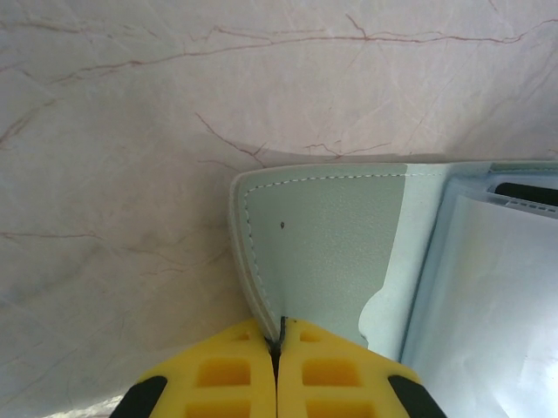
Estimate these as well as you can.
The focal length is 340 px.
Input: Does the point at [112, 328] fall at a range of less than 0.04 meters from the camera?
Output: No.
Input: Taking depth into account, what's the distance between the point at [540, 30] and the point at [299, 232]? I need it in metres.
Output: 0.102
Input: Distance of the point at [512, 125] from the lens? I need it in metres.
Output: 0.119
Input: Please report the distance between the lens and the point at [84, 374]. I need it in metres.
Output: 0.080
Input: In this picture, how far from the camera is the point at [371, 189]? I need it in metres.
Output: 0.099
